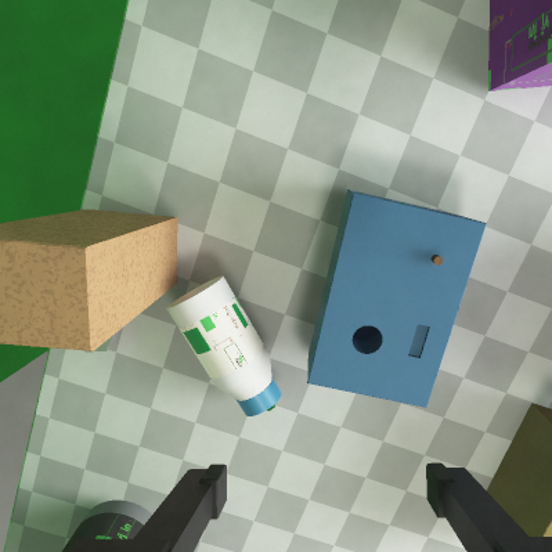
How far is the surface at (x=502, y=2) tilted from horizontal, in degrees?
90

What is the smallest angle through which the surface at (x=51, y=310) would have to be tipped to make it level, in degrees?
0

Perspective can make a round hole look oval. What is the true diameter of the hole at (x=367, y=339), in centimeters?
2

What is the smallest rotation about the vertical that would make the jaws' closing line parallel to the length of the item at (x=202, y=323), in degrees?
63

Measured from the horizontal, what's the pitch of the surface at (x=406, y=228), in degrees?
0

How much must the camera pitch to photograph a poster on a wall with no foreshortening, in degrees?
77

